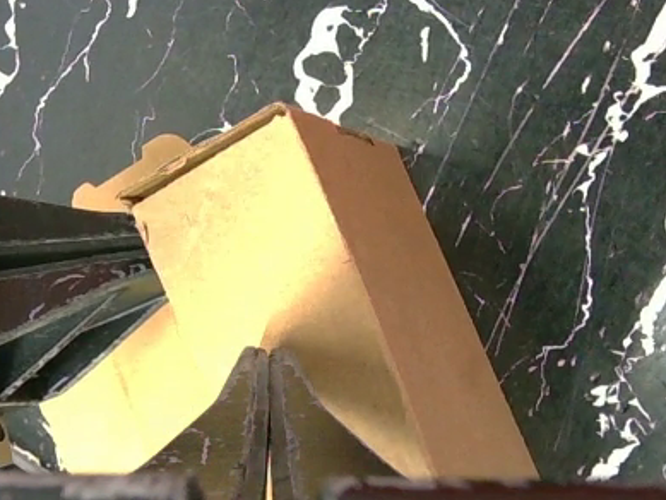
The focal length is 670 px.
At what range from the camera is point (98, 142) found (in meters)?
0.275

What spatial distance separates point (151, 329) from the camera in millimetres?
266

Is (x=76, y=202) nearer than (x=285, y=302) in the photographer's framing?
No

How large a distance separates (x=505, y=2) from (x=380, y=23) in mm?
40

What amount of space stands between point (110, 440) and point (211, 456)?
21.3cm

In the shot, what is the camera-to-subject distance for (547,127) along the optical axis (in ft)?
0.703

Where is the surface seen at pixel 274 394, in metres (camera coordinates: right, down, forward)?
(-0.010, 0.025, 0.115)

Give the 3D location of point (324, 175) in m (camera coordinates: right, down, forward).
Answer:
(-0.002, -0.016, 0.150)

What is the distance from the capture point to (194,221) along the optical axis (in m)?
0.157

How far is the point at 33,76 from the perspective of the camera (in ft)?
0.939

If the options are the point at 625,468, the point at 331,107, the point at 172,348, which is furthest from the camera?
the point at 172,348

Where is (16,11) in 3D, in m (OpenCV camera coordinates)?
(-0.139, -0.105, 0.288)

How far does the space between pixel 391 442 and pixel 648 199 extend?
11.6cm

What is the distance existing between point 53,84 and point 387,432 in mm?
221

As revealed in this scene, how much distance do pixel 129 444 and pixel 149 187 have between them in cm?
15.4

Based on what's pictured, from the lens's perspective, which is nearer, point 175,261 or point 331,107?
point 175,261

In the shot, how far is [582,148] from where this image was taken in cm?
21.1

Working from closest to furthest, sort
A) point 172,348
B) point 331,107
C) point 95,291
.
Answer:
point 95,291 < point 331,107 < point 172,348

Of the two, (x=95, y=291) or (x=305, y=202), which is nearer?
(x=305, y=202)

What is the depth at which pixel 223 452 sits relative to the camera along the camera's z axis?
0.285 feet

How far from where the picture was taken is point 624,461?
0.686 ft

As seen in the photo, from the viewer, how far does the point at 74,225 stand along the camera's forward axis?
0.548 ft

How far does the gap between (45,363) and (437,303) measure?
0.395 ft
